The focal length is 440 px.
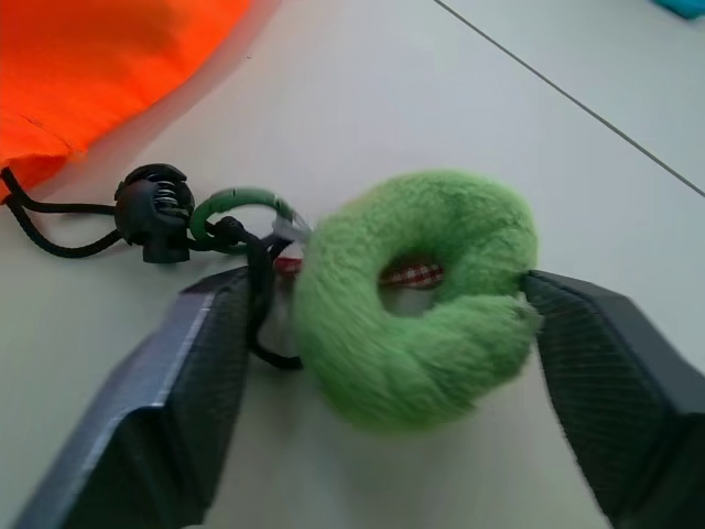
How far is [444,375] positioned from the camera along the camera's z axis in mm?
78

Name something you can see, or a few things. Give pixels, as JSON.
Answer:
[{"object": "green fuzzy ring", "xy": [413, 313]}]

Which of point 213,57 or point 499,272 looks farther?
point 213,57

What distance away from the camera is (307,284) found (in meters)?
0.089

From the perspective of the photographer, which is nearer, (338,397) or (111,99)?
(338,397)

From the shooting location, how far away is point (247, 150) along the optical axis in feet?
0.422

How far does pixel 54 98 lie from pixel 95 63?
0.016 meters

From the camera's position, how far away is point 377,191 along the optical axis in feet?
0.335

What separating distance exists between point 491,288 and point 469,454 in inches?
1.44

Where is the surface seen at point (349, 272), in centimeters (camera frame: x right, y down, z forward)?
(0.1, 0.2, 8.8)

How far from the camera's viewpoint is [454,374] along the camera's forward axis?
0.078 m

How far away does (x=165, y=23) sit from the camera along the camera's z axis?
129 millimetres

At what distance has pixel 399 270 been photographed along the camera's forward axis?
0.348 ft

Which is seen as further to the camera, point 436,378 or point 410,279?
point 410,279

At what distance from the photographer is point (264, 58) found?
152 millimetres

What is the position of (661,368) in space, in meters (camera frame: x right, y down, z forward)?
(0.045, 0.015, 0.062)

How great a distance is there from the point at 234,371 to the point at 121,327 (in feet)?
0.105
